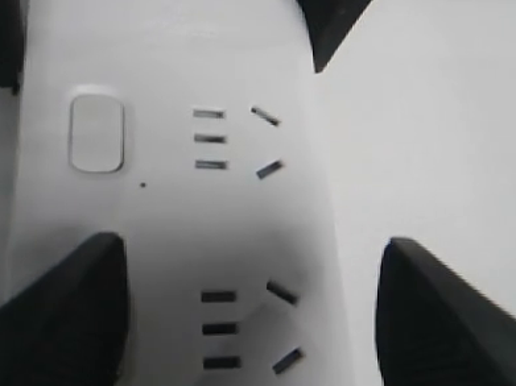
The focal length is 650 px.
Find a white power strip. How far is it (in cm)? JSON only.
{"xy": [168, 131], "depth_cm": 13.2}
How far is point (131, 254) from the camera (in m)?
0.12
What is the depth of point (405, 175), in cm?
18.2
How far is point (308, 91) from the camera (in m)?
0.15
